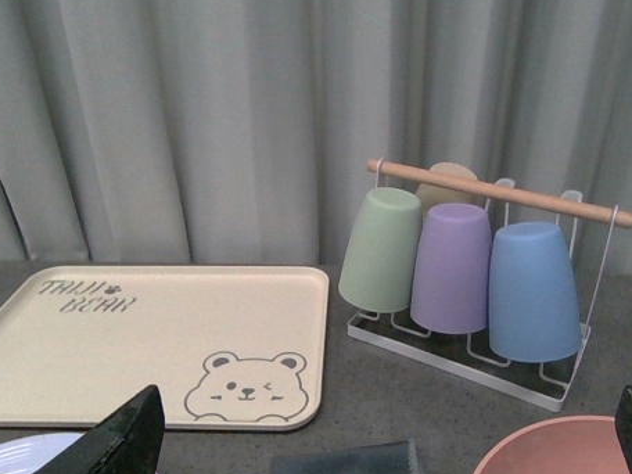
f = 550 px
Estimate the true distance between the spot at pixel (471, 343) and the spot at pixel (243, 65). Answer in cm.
I get 38.9 centimetres.

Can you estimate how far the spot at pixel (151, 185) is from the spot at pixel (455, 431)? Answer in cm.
I'd say 46.8 centimetres.

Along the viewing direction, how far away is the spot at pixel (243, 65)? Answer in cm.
I'd estimate 62.4 centimetres.

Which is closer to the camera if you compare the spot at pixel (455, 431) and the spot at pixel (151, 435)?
The spot at pixel (151, 435), it seems.

